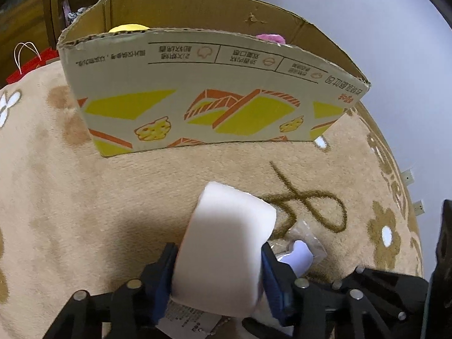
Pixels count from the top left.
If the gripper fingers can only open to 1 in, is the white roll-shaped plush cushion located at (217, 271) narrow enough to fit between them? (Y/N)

N.

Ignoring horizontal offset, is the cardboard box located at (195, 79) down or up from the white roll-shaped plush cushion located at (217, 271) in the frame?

Up.

